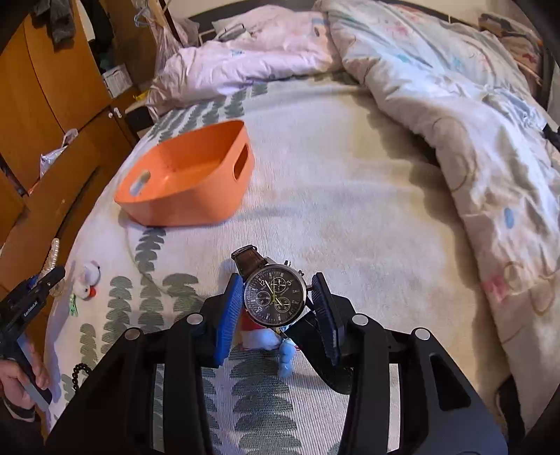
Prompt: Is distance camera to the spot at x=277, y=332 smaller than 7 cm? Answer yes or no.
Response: no

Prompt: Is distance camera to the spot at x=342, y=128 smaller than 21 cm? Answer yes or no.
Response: no

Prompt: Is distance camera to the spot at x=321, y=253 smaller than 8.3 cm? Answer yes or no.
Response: no

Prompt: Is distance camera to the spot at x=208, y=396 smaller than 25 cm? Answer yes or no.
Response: yes

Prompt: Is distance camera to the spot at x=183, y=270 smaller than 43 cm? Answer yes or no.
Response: yes

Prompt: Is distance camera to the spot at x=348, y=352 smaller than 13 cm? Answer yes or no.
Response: yes

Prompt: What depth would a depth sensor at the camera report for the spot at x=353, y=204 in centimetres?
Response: Roughly 22.3 cm.

